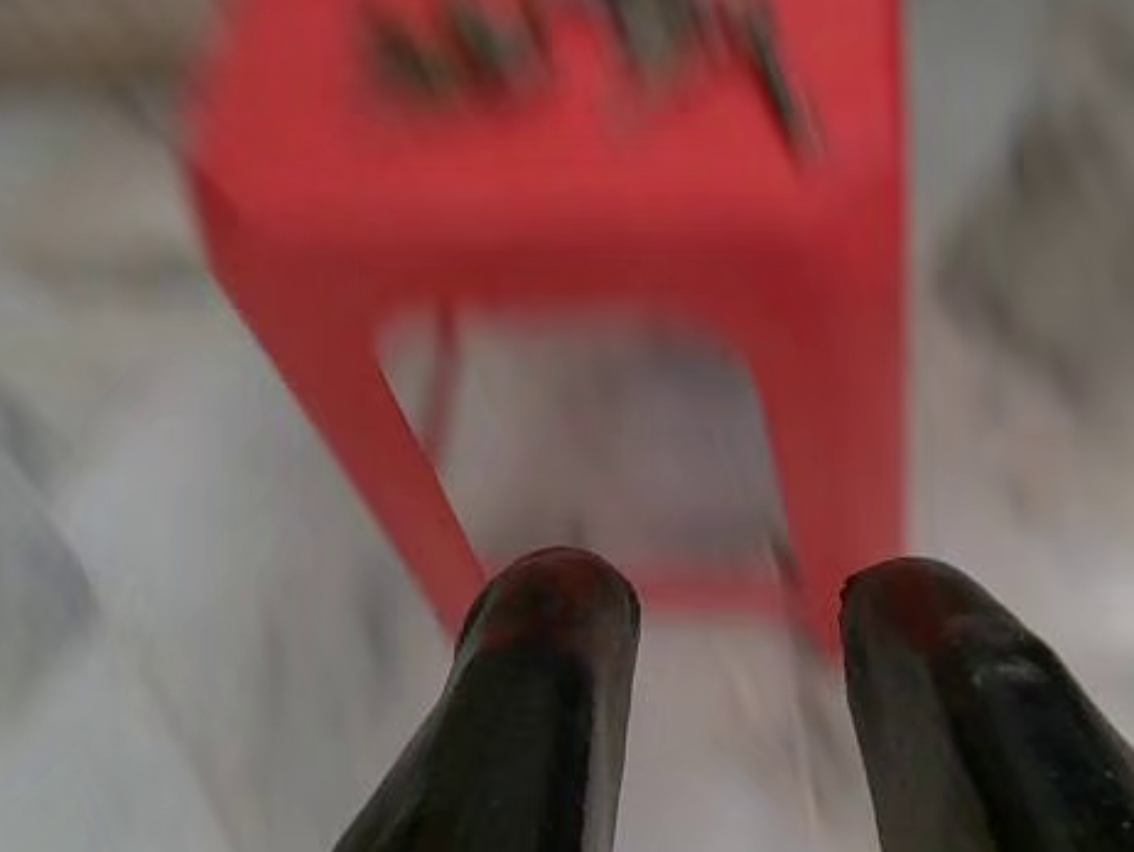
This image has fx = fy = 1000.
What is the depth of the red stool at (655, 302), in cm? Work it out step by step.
Actual span ≈ 24.9 cm
Edge pixels: (234, 302), (899, 302)
Span in the image = 899 − 234 = 665 px
Depth = focal length × actual span ÷ span in the image = 1000 × 24.9 ÷ 665 = 37.4 cm
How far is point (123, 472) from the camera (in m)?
0.85
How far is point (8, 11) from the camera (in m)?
0.87
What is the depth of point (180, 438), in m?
0.85
